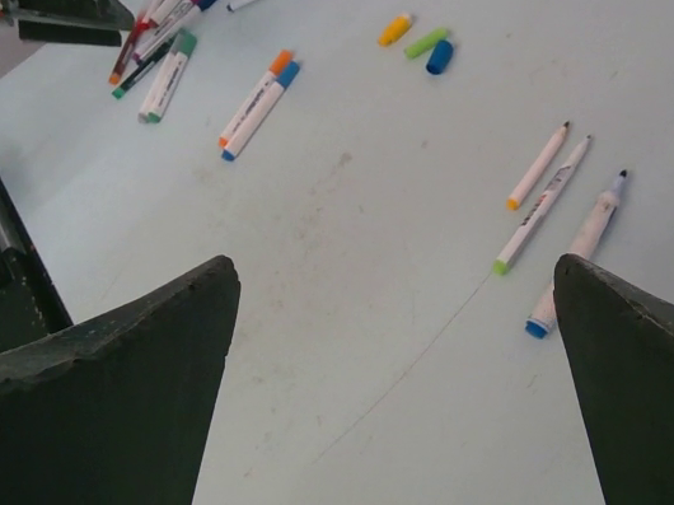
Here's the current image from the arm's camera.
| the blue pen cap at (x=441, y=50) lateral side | right |
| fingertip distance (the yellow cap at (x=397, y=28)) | 43 cm |
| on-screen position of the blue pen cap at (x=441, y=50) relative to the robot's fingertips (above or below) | above |
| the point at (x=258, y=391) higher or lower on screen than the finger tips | lower |
